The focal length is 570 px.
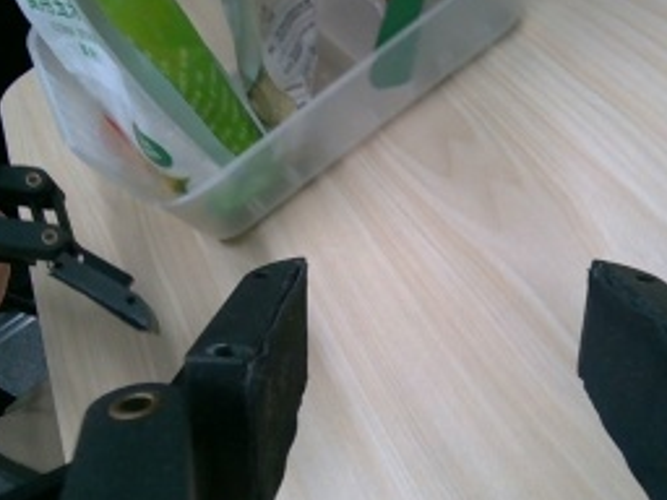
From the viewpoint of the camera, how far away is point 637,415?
8.1 cm

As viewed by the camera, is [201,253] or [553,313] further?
[201,253]

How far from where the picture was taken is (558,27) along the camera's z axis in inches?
11.54

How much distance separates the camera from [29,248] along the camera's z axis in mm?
211

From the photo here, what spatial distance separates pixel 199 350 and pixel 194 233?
26.7cm

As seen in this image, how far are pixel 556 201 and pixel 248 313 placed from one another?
200 millimetres

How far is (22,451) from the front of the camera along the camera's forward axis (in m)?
0.41

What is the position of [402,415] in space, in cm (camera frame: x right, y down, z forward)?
(2.9, 6.8, 23.0)

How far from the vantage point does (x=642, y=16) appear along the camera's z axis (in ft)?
0.90

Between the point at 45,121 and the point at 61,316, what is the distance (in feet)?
0.61

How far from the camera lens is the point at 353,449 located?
233mm

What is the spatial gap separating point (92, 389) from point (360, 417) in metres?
0.15

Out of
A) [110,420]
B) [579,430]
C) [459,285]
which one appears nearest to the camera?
[110,420]

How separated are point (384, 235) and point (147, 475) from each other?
22.5 cm

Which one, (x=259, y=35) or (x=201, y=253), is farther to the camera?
(x=201, y=253)

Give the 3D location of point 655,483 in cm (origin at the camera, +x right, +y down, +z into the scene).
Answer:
(4.6, 3.3, 7.5)

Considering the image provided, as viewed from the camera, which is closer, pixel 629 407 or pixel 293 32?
pixel 629 407

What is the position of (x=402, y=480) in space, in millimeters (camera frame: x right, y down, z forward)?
(27, 90, 218)

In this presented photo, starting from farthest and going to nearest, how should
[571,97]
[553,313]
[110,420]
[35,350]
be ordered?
1. [35,350]
2. [571,97]
3. [553,313]
4. [110,420]

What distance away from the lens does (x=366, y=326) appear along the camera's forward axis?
0.26 meters

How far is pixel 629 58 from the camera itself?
26.5 cm

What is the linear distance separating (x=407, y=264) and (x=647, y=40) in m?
0.16

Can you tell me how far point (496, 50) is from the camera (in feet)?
1.00
